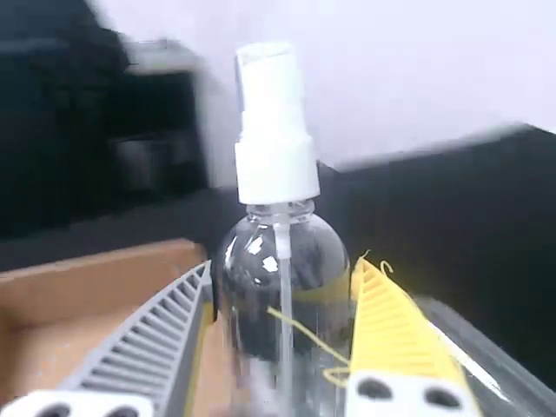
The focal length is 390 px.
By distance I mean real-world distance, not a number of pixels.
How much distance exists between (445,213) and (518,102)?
0.317m

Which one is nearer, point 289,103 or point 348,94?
point 289,103

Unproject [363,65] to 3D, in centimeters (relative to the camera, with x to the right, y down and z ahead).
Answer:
(22.1, -31.7, 91.4)

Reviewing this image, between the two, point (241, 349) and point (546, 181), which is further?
point (546, 181)

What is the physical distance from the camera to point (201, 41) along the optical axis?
136.6cm

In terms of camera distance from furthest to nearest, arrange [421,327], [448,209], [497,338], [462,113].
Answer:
[462,113] → [448,209] → [497,338] → [421,327]

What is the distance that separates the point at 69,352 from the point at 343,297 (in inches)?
10.40

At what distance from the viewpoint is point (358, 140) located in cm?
101.4

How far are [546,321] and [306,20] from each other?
3.008ft

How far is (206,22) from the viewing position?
4.357 feet

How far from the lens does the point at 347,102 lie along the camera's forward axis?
100.3 cm

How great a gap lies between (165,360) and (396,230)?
0.403 meters

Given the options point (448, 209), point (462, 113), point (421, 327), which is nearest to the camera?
point (421, 327)

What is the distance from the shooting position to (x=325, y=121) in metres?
1.108

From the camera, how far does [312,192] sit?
117mm

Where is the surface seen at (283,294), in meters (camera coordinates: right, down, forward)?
(0.004, 0.026, 0.111)

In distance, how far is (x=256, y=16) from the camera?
1.198 metres

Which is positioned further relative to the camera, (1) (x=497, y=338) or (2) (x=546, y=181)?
(2) (x=546, y=181)

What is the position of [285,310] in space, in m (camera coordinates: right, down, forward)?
(0.005, 0.030, 0.112)

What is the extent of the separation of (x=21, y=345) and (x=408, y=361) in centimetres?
31.0

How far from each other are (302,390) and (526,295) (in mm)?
320

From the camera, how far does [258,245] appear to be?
0.116 metres

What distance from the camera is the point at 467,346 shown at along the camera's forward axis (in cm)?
25.4
